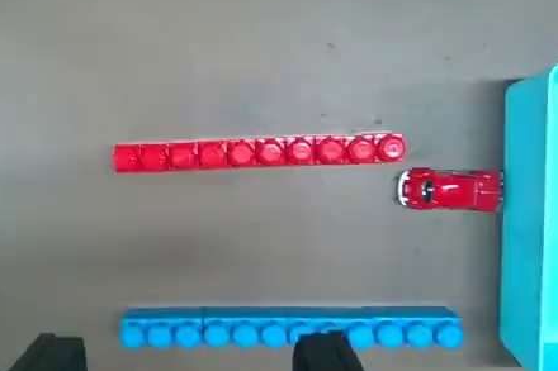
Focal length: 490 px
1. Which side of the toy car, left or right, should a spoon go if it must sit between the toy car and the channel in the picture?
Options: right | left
left
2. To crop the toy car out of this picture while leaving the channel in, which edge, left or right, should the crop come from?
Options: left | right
right
